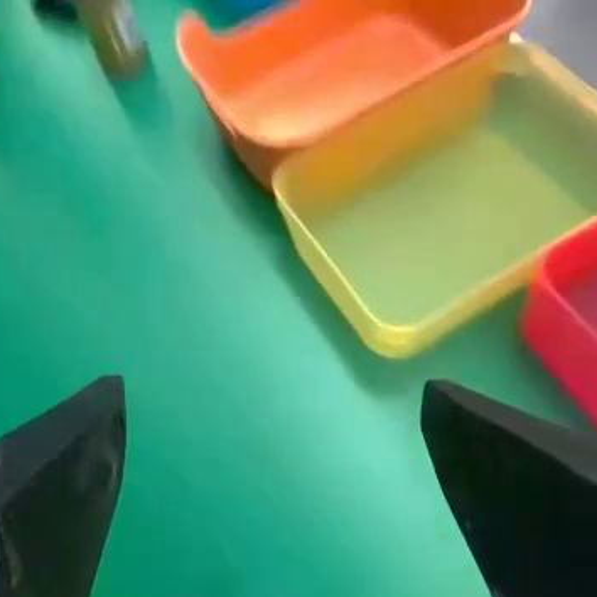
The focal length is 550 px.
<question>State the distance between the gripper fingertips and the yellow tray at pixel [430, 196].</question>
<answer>About 30.9 centimetres</answer>
